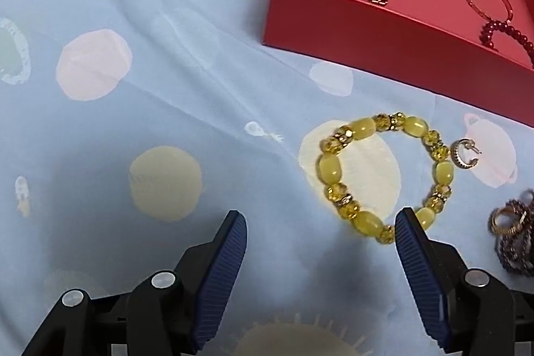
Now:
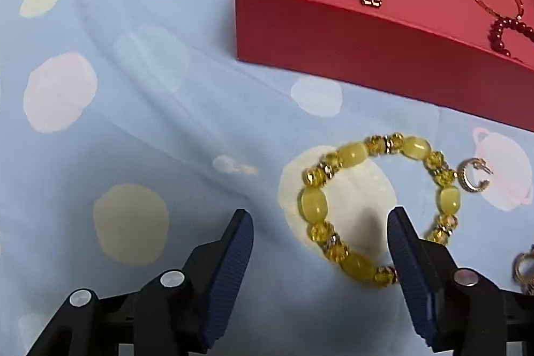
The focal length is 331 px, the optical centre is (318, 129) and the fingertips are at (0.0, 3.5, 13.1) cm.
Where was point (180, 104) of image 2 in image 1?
[214, 78]
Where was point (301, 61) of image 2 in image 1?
[319, 48]
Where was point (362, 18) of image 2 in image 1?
[376, 12]
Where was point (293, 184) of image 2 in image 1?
[312, 150]
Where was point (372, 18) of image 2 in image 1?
[385, 12]
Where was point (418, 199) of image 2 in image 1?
[417, 171]
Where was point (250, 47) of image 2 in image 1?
[276, 33]
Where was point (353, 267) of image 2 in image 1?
[363, 224]
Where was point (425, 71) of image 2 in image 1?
[425, 61]
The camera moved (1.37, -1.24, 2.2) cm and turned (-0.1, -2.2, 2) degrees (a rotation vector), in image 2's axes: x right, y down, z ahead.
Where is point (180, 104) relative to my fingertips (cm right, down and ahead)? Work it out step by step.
Match in image 1: (214, 78)
Lens distortion: small
With the camera's turn undone = (214, 78) rotated by (0.1, 2.2, -2) degrees = (226, 81)
Shift in x = 226 − 180 = 46 px
Pixels from centre = 226 − 318 = -92 px
Depth = (focal length × move right − pixels from centre × move ahead) / shift = (331 × 1.37 − (-92) × 2.2) / 46 = (453.47 − (-202.4)) / 46 = 655.87 / 46 = 14.3 cm
Right of the camera ≈ -6.3 cm
Down from the camera ≈ -1.1 cm
From the fingertips = (right, down, depth) − fingertips = (-6.3, -1.1, 14.3) − (0.0, 3.5, 13.1) = (-6.3, -4.6, 1.2) cm
Between the fingers? no
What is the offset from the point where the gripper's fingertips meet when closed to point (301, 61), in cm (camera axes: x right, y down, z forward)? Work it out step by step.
Match in image 1: (319, 48)
Lens distortion: small
With the camera's turn undone = (319, 48) rotated by (0.1, 2.2, -2) degrees = (329, 47)
Shift in x = 329 − 301 = 28 px
Pixels from centre = 329 − 318 = 11 px
Depth = (focal length × move right − pixels from centre × move ahead) / shift = (331 × 1.37 − 11 × 2.2) / 28 = (453.47 − 24.2) / 28 = 429.27 / 28 = 15.3 cm
Right of the camera = (x − centre x) × depth / focal length = (301 − 318) × 15.3 / 331 = -0.8 cm
Down from the camera = (y − centre y) × depth / focal length = (61 − 129) × 15.3 / 331 = -3.1 cm
From the fingertips = (right, down, depth) − fingertips = (-0.8, -3.1, 15.3) − (0.0, 3.5, 13.1) = (-0.8, -6.6, 2.2) cm
Between the fingers? no
